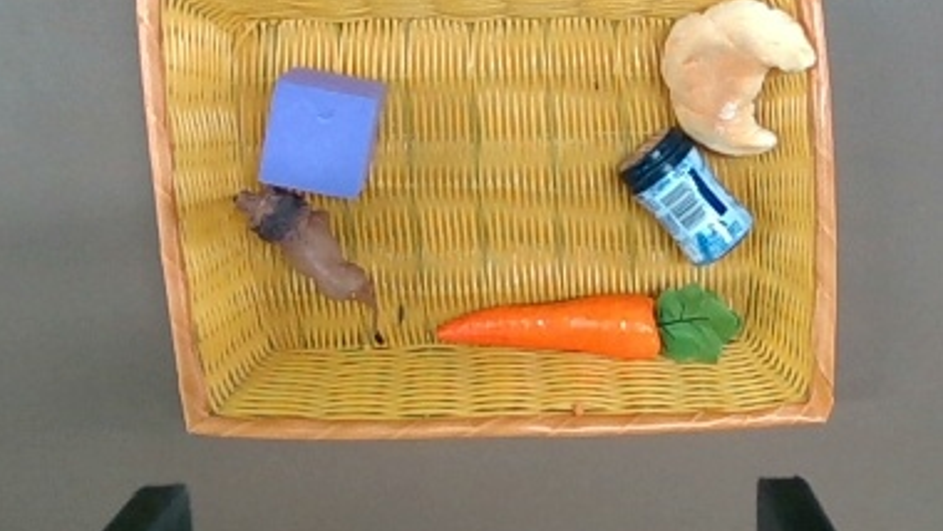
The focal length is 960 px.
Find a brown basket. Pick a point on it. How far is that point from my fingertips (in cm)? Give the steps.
Where the fingertips would meet: pixel (478, 494), depth ≈ 16.4 cm
Brown basket: pixel (517, 60), depth ≈ 61.4 cm
Ahead = object depth - fingertip depth = 61.4 - 16.4 = 45.0 cm
Right of the fingertips ≈ -0.5 cm
Down from the fingertips ≈ -11.4 cm
Straight-line distance = √(ahead² + right² + down²) = √(45.0² + (-0.5)² + (-11.4)²) = 46.4 cm
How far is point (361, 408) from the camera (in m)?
0.589
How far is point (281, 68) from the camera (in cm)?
61.2
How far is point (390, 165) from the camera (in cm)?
62.0
